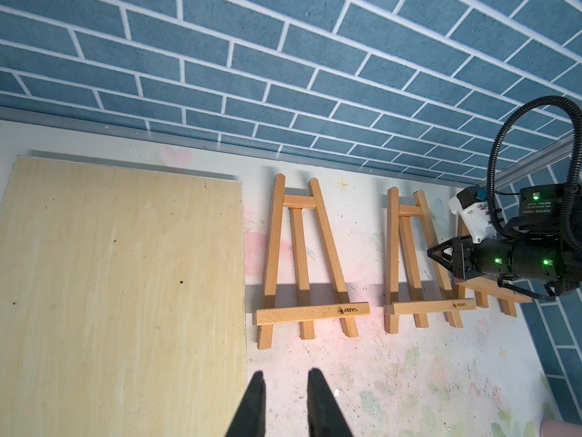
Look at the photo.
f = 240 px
What's the depth to pixel (153, 371)? -> 29.3 cm
What is the direct line distance between pixel (529, 14) and pixel (330, 293)? -> 45.1 cm
Camera distance of pixel (550, 71)? -> 41.9 cm
